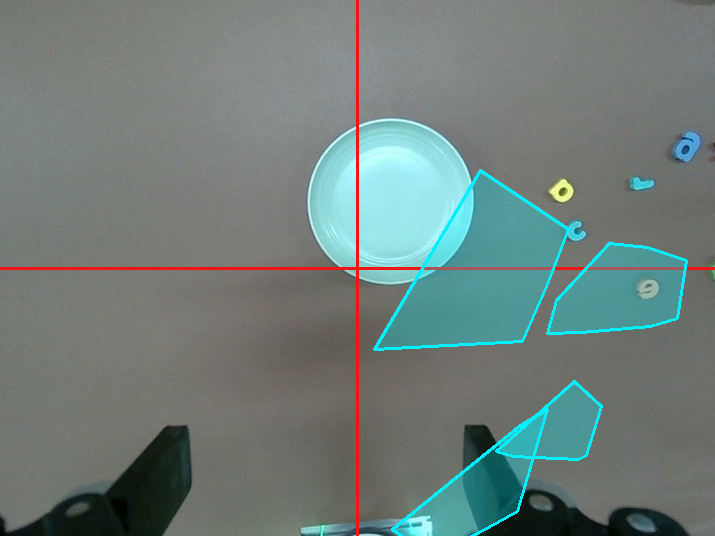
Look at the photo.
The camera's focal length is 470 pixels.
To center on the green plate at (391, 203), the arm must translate right.
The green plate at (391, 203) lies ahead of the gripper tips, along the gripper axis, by 41.6 centimeters.
